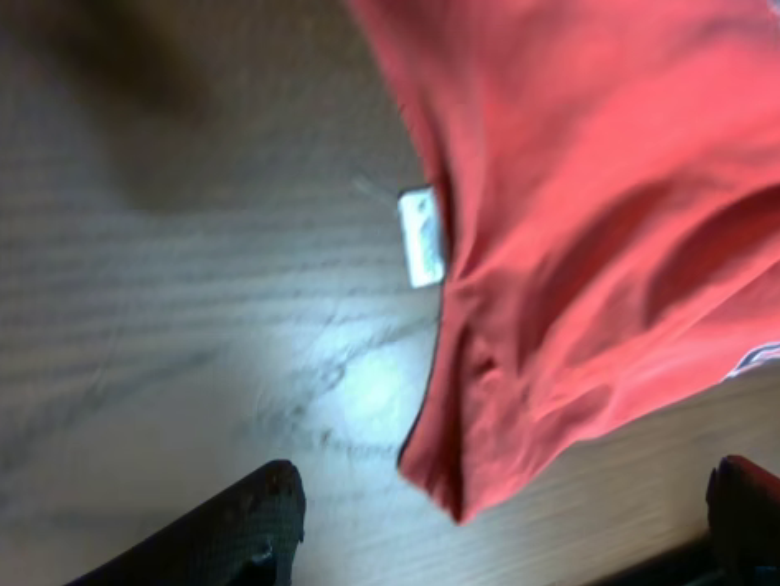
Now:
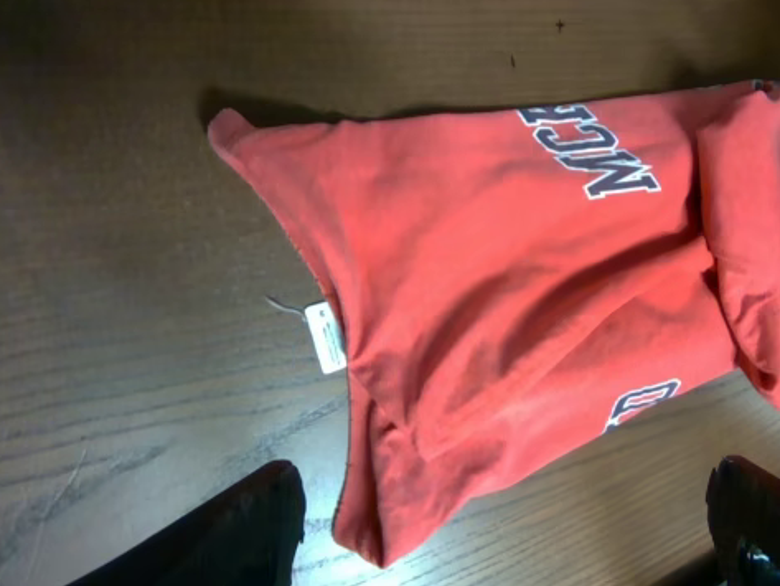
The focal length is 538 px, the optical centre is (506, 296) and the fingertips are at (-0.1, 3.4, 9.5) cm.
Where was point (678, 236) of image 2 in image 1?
out of view
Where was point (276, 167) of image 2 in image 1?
out of view
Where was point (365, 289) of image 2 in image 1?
[488, 184]
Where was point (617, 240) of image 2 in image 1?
out of view
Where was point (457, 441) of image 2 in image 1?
[572, 398]
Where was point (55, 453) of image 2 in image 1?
[71, 349]
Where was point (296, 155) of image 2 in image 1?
out of view
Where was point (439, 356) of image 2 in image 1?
[571, 290]
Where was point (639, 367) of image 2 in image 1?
out of view
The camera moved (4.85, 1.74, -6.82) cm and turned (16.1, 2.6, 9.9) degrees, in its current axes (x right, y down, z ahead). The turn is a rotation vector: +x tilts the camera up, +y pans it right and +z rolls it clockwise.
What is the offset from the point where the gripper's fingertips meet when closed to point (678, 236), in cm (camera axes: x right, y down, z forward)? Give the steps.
Same point in image 1: out of view, so can't triangulate
Depth by eye ≈ 31.6 cm
Right of the camera = (x - centre x) · depth / focal length = (678 - 506) · 31.6 / 538 = 10.1 cm
Down from the camera = (y - centre y) · depth / focal length = (236 - 296) · 31.6 / 538 = -3.5 cm
From the fingertips = (right, down, depth) - fingertips = (10.1, -3.5, 31.6) - (-0.1, 3.4, 9.5) = (10.2, -6.9, 22.1) cm
Between the fingers? no
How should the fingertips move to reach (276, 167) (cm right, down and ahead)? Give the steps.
Same point in image 1: out of view, so can't triangulate
Depth by eye ≈ 21.6 cm
Right of the camera = (x - centre x) · depth / focal length = (276 - 506) · 21.6 / 538 = -9.2 cm
Down from the camera = (y - centre y) · depth / focal length = (167 - 296) · 21.6 / 538 = -5.2 cm
From the fingertips = (right, down, depth) - fingertips = (-9.2, -5.2, 21.6) - (-0.1, 3.4, 9.5) = (-9.1, -8.6, 12.1) cm
Between the fingers? no
